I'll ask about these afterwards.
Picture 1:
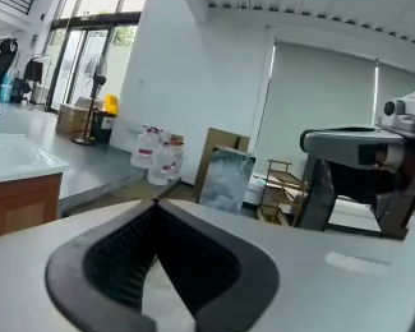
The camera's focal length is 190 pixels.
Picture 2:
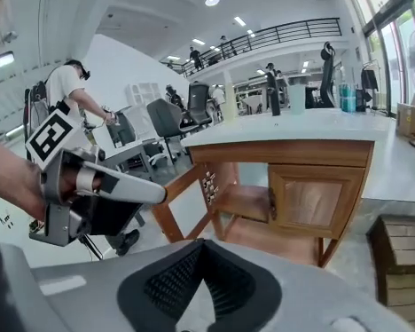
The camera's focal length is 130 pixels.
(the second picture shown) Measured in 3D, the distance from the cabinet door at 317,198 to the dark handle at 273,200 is 0.14 meters.
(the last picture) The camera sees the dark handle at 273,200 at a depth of 0.41 meters.
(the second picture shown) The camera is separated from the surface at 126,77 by 2.90 meters.
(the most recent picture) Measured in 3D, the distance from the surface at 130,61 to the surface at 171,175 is 3.69 meters.
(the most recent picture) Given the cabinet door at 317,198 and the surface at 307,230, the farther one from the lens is the surface at 307,230.
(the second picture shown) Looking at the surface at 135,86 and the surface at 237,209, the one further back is the surface at 135,86.
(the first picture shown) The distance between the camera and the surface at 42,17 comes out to 2.92 meters.
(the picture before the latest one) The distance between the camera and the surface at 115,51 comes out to 3.15 meters.
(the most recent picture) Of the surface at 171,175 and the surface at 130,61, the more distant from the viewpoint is the surface at 130,61.
